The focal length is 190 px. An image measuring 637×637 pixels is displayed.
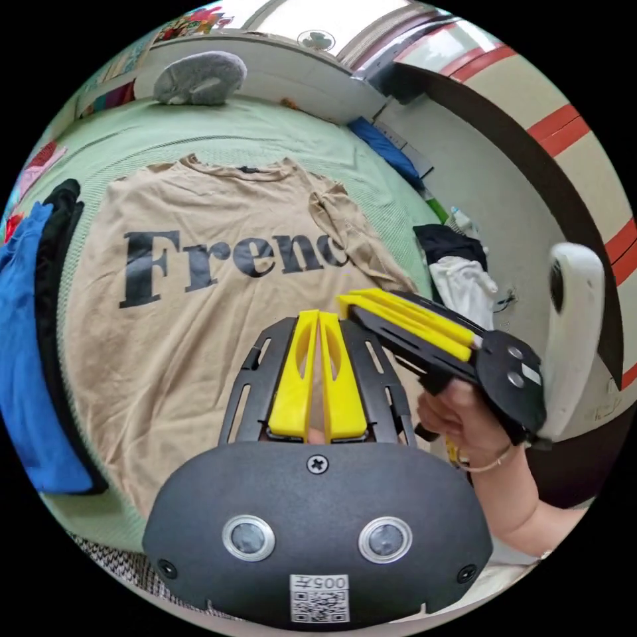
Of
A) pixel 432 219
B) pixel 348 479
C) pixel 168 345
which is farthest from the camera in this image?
pixel 432 219

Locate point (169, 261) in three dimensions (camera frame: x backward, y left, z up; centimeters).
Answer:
(-17.6, 18.9, 7.4)

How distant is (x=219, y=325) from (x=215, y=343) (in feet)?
0.069

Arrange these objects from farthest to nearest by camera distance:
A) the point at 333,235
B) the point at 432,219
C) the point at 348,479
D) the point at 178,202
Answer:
the point at 432,219
the point at 333,235
the point at 178,202
the point at 348,479

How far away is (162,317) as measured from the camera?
0.521 feet

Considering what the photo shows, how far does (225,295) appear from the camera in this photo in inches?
7.99

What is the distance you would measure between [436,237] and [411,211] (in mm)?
258

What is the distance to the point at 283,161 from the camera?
0.329 metres

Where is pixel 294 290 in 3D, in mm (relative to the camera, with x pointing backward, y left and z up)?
(-251, 39, 43)

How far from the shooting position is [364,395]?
7.3 centimetres

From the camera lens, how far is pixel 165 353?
0.152 metres

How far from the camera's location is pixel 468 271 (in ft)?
1.330

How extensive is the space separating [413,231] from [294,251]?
17.54 inches

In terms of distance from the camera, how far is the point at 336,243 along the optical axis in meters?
0.319

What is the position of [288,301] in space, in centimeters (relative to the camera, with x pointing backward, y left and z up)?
(-24.2, 4.5, 2.7)

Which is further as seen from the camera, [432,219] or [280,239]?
[432,219]

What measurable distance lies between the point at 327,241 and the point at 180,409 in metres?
0.323

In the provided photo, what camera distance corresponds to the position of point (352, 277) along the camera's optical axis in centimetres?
31.0

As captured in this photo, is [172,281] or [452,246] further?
[452,246]

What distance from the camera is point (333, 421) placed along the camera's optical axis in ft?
0.213

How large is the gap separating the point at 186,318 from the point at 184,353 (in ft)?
0.127

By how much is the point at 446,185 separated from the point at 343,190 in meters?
1.101
